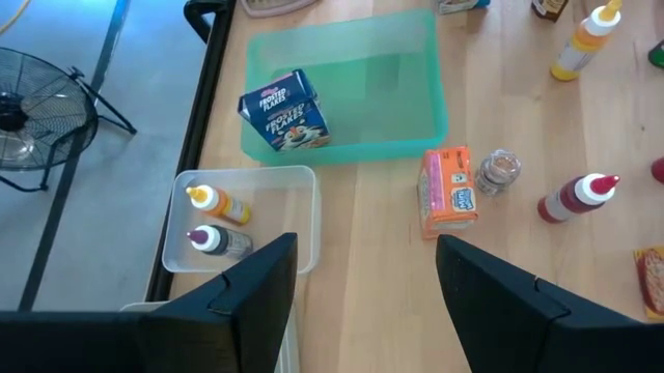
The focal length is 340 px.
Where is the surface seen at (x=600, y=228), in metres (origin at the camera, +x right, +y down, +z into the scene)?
(0.306, 0.045, 0.384)

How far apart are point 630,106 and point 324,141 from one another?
390 mm

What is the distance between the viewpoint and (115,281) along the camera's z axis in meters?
1.38

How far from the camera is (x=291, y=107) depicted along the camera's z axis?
376 millimetres

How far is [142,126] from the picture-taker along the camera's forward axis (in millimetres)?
1579

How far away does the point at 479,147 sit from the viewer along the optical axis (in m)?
0.44

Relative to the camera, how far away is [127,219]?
145.4cm

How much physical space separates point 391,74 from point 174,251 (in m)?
0.38

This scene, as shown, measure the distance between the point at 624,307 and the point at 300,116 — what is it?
0.41 meters

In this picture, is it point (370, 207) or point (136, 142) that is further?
point (136, 142)

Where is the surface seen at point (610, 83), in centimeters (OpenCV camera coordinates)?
(35.5, -13.7, 42.8)

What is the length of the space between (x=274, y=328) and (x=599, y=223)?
0.44 meters

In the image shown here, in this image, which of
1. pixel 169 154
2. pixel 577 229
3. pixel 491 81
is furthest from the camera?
pixel 169 154

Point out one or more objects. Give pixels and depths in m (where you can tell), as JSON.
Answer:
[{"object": "green tray", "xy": [415, 115], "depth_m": 0.463}, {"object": "clear bin", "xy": [280, 216]}, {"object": "small jar", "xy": [501, 171], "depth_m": 0.366}, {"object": "orange carton", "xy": [448, 192], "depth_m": 0.302}]

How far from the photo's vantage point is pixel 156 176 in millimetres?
1486

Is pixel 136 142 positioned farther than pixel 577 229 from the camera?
Yes

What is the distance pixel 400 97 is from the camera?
47.5cm

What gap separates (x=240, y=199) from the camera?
470 millimetres
